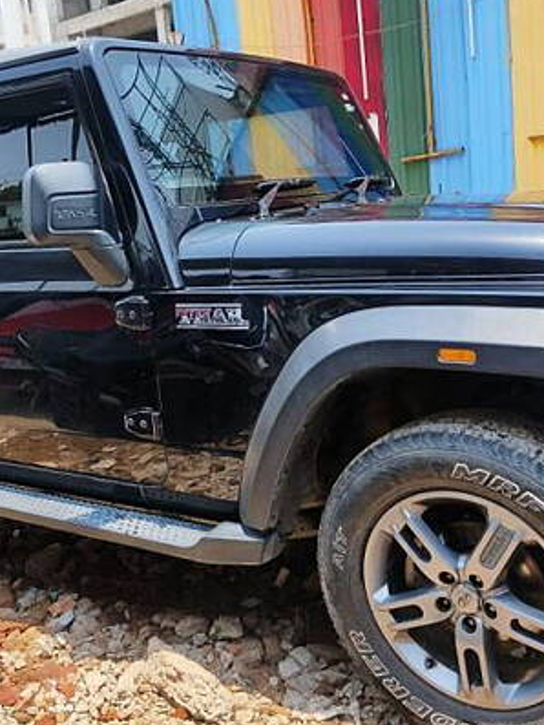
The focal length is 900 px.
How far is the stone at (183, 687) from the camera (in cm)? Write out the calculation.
Opposite edges: (132, 664), (231, 712)
True span ≈ 34.9 cm
Span in the image = √((231 - 132)² + (712 - 664)²) = 110 px
Depth = focal length × true span / span in the image = 900 × 34.9 / 110 = 285.5 cm
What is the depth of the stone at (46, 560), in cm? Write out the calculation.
Opposite edges: (25, 562), (65, 562)
True span ≈ 17.5 cm
Span in the image = 65 - 25 = 40 px
Depth = focal length × true span / span in the image = 900 × 17.5 / 40 = 393.8 cm
